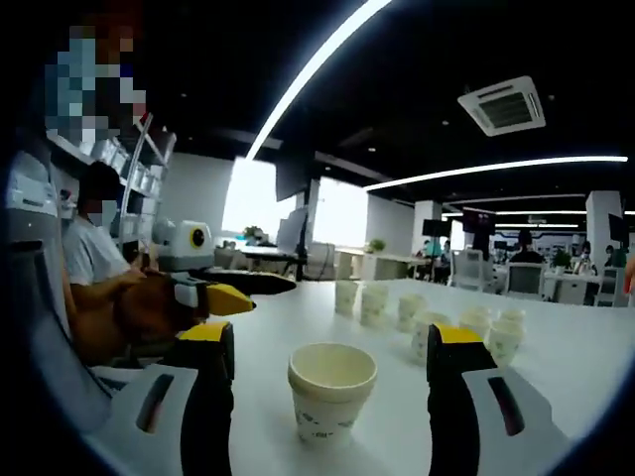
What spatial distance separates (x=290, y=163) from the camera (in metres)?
1.096

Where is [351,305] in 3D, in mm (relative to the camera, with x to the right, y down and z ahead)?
(68, 206, 553)

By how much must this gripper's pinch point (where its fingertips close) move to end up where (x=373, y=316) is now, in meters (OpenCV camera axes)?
(0.099, 0.148, 0.336)

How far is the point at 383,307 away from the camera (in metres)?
0.470

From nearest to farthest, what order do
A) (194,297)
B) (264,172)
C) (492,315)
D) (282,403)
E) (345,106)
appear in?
(194,297) < (282,403) < (492,315) < (345,106) < (264,172)

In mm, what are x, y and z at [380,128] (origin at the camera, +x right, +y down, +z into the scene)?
(875, -1691, 3079)

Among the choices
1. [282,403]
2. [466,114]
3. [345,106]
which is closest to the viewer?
[282,403]

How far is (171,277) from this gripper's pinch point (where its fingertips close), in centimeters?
19.3

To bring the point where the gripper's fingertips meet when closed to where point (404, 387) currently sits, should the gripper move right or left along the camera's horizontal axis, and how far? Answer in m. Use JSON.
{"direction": "right", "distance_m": 0.099}

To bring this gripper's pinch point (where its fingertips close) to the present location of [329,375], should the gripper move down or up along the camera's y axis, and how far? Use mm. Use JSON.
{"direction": "down", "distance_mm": 80}

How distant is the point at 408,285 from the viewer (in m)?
1.077

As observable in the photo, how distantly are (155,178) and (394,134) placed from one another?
147.40 inches

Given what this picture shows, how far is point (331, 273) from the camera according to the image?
129.79 inches

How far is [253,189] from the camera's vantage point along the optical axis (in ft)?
15.909

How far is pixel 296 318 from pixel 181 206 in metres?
4.914

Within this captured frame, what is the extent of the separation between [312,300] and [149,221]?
3545 mm

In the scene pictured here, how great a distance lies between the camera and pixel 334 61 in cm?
177.9

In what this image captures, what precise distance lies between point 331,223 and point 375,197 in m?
1.682

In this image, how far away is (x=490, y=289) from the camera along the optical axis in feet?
5.575

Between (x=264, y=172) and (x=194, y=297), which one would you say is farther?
(x=264, y=172)

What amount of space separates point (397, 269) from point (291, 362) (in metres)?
4.565

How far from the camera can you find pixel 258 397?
0.186 metres

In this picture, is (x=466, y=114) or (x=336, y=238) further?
(x=336, y=238)

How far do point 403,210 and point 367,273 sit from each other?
3.384m

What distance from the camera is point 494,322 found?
25.0 centimetres

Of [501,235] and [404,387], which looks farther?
[501,235]

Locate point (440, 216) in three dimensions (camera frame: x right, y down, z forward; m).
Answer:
(3.602, -0.472, 6.022)
